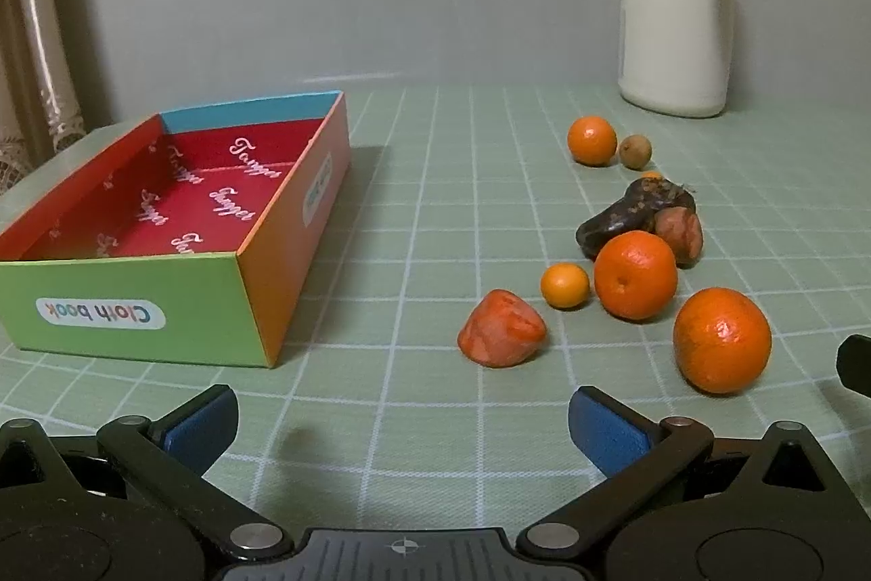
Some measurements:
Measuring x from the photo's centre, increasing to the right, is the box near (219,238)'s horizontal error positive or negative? Negative.
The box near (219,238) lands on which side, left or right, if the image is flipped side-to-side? Right.
